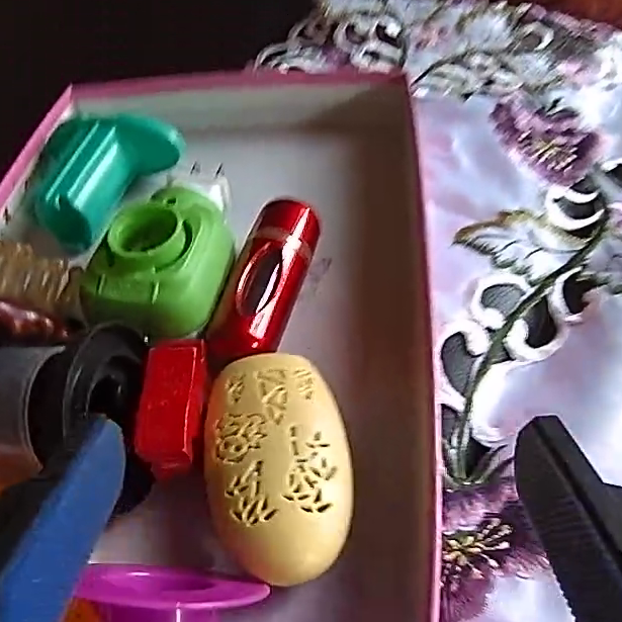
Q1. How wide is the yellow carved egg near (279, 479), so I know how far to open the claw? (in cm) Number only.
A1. 4.1

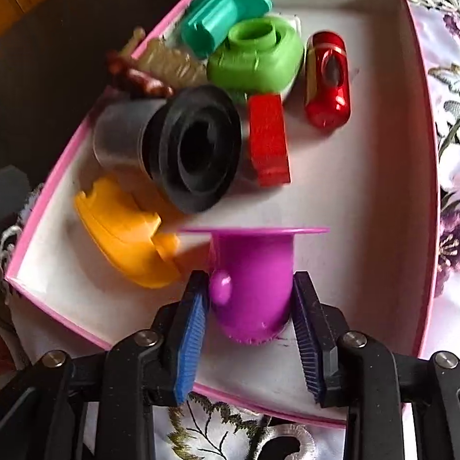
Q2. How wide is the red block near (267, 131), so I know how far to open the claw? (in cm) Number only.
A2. 1.5

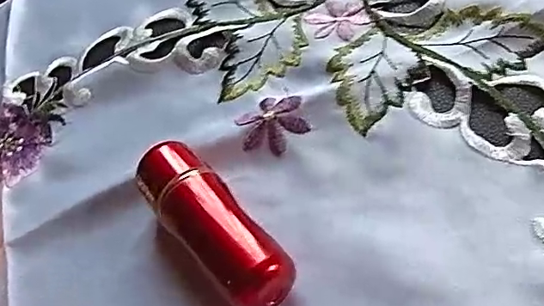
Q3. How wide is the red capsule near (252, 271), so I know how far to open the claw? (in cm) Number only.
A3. 2.2

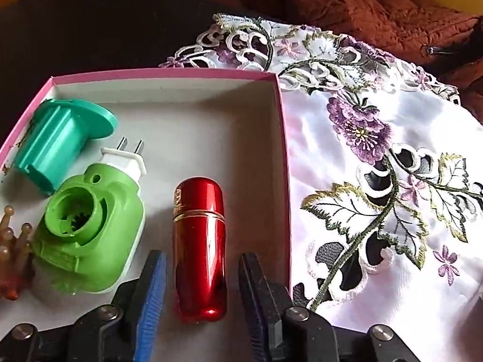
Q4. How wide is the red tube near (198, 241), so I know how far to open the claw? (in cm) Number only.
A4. 2.4

